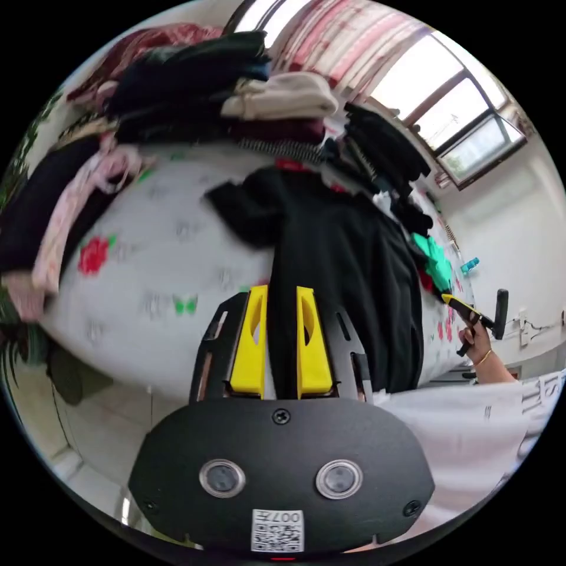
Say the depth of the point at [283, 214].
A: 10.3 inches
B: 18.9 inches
A

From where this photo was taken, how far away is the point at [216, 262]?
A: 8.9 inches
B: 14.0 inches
A

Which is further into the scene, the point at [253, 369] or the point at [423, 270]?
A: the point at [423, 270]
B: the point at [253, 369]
A

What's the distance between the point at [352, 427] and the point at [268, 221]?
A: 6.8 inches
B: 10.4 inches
B

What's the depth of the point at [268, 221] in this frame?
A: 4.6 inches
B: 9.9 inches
B

